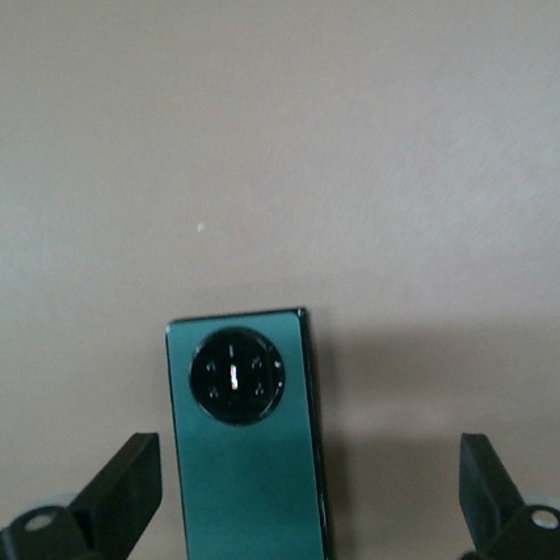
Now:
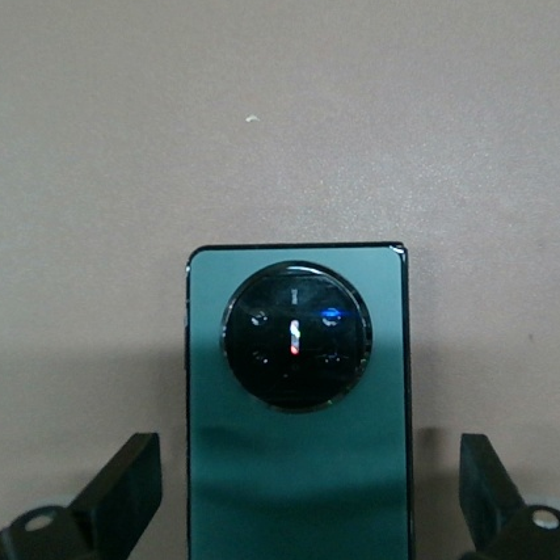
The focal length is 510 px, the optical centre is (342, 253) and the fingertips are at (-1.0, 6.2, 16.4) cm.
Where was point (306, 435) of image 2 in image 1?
[247, 440]
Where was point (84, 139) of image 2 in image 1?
[92, 250]
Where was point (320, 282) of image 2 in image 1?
[248, 339]
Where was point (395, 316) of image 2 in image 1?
[298, 360]
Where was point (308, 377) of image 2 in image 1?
[244, 402]
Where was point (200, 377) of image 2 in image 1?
[179, 405]
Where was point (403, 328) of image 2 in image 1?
[304, 367]
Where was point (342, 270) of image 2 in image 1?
[262, 330]
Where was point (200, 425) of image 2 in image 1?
[182, 436]
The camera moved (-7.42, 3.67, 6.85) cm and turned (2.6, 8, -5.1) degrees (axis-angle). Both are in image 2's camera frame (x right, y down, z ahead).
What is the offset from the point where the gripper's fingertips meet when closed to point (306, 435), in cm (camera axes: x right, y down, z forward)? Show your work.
Match in image 1: (247, 440)
Lens distortion: small
With the camera's turn undone = (247, 440) rotated by (-2.6, -8, 5.1) degrees = (150, 462)
Shift in x = 150 - 306 = -156 px
Pixels from centre = 150 - 342 = -192 px
Depth = (focal length * move right - pixels from centre * move ahead) / shift = (510 * (-7.42) - (-192) * 6.85) / (-156) = (-3784.2 - (-1315.2)) / (-156) = -2469 / (-156) = 15.8 cm
Right of the camera = (x - centre x) * depth / focal length = (306 - 342) * 15.8 / 510 = -1.1 cm
Down from the camera = (y - centre y) * depth / focal length = (435 - 253) * 15.8 / 510 = 5.6 cm
From the fingertips = (right, down, depth) - fingertips = (-1.1, 5.6, 15.8) - (-1.0, 6.2, 16.4) = (-0.1, -0.6, -0.6) cm
Would the fingertips close on that exact spot? yes
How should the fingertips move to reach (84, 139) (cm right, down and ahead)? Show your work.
Match in image 1: (92, 250)
Lens distortion: small
With the camera's turn undone = (92, 250) rotated by (-2.6, -8, 5.1) degrees = (-3, 246)
Shift in y = 246 - 139 = 107 px
Pixels from centre = 246 - 253 = -7 px
Depth = (focal length * move down - pixels from centre * move ahead) / shift = (510 * 3.67 - (-7) * 6.85) / 107 = (1871.7 - (-47.95)) / 107 = 1919.65 / 107 = 17.9 cm
Right of the camera = (x - centre x) * depth / focal length = (84 - 342) * 17.9 / 510 = -9.1 cm
Down from the camera = (y - centre y) * depth / focal length = (139 - 253) * 17.9 / 510 = -4.0 cm
From the fingertips = (right, down, depth) - fingertips = (-9.1, -4.0, 17.9) - (-1.0, 6.2, 16.4) = (-8.1, -10.2, 1.5) cm
Would the fingertips close on that exact spot? no
